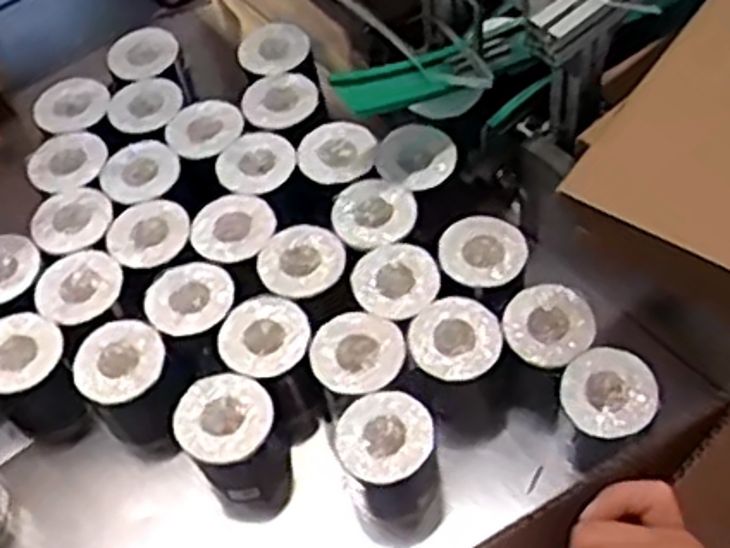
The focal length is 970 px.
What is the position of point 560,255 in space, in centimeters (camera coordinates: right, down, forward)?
(23.4, -2.2, 114.8)

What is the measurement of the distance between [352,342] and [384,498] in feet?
0.540

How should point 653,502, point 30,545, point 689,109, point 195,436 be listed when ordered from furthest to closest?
point 689,109 > point 30,545 > point 195,436 > point 653,502

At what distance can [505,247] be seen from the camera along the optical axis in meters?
1.044

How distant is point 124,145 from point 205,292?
26.2cm

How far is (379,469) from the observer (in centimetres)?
91.1

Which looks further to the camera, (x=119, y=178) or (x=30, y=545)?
(x=119, y=178)

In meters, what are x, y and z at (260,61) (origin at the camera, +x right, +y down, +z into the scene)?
(-0.130, -0.266, 1.215)

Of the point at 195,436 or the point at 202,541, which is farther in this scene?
the point at 202,541

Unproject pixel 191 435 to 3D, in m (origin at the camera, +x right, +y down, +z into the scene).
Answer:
(-0.166, 0.155, 0.939)

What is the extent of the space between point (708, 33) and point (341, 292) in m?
0.480

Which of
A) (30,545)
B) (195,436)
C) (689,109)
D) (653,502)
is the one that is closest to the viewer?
(653,502)

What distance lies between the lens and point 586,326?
0.971m

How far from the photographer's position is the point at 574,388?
0.933m

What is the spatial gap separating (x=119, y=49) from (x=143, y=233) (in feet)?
1.010

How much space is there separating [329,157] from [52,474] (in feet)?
1.545

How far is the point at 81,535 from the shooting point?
104.4cm

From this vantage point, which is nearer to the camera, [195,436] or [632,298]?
[195,436]

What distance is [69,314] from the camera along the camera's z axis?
3.382 feet

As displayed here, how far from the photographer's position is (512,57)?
1121 mm

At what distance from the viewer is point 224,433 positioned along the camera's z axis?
0.938m

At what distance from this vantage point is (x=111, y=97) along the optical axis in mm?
1213

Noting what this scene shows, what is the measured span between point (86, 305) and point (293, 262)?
221 millimetres
